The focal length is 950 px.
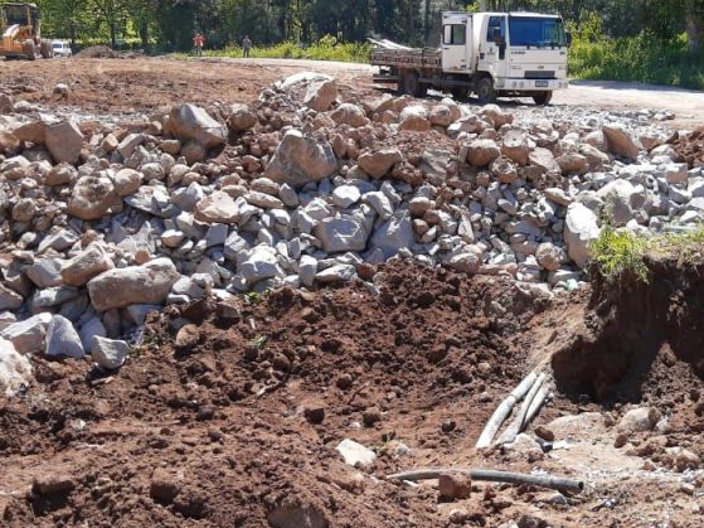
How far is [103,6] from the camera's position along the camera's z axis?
50218mm

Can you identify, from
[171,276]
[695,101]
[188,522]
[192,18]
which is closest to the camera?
[188,522]

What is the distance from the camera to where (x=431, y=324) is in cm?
753

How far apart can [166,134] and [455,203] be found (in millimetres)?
2798

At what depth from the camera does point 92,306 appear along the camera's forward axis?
7.83 meters

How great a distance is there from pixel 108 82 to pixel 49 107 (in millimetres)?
3320

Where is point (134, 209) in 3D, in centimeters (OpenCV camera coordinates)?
(-187, -46, 851)

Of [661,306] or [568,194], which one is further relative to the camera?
[568,194]

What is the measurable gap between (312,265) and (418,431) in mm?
2121

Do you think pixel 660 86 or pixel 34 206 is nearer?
pixel 34 206

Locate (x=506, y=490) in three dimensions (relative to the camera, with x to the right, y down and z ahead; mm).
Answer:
(848, 1244, 5131)

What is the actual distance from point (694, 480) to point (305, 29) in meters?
48.5

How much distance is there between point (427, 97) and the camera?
61.7 feet

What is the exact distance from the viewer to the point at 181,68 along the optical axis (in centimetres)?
2083

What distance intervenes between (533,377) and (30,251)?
4354mm

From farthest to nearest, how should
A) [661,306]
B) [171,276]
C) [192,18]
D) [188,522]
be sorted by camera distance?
[192,18] > [171,276] > [661,306] > [188,522]

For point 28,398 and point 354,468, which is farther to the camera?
point 28,398

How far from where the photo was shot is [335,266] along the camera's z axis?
805cm

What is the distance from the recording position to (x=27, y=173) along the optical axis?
8789 mm

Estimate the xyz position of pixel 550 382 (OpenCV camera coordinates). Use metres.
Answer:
(1.38, 0.82, 6.50)

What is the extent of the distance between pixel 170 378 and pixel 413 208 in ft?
8.55

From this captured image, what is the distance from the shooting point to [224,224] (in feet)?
27.2

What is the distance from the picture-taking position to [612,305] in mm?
6498
